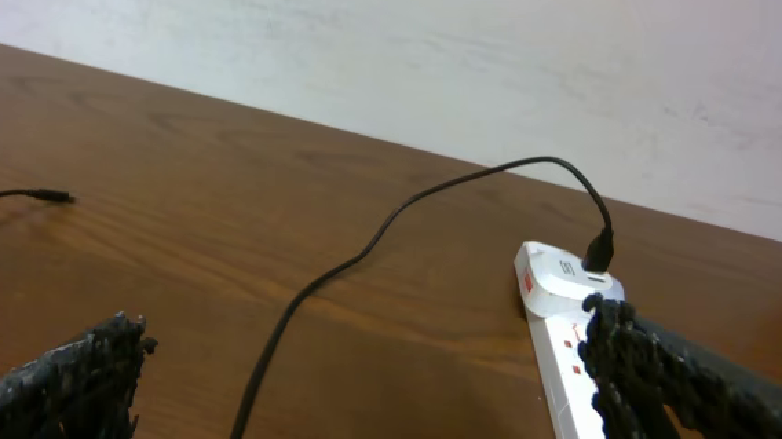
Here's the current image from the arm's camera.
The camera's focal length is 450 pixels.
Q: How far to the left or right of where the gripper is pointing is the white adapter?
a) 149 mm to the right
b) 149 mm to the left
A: a
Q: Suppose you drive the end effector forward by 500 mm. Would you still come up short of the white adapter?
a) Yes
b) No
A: b
